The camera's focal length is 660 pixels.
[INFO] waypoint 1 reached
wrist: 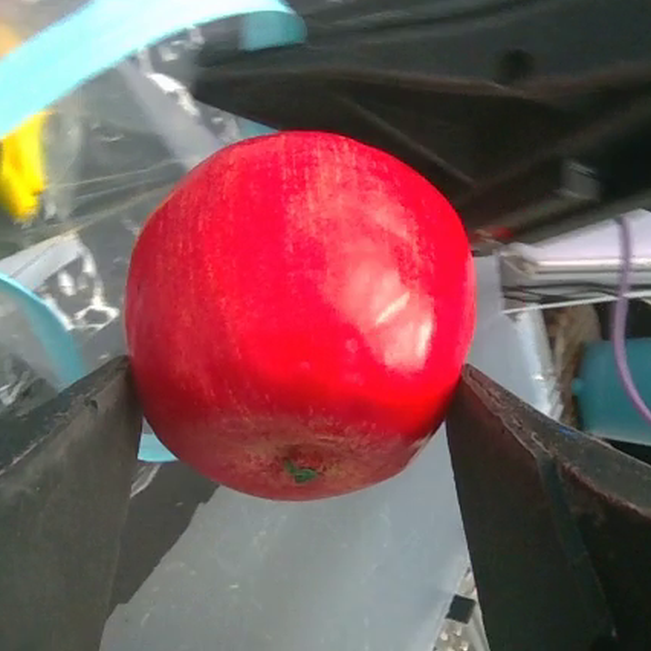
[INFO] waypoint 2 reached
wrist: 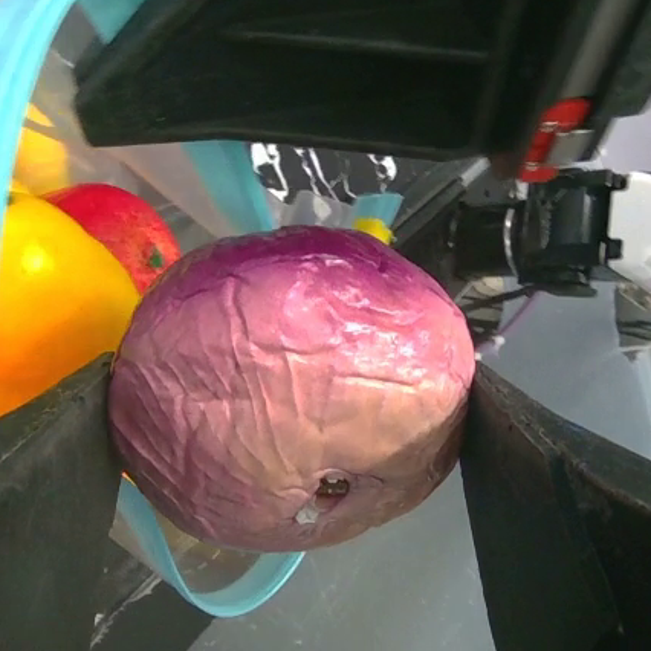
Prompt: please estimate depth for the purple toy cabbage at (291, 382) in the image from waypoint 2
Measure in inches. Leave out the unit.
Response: 4.2

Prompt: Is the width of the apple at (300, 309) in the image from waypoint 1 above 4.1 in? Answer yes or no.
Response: no

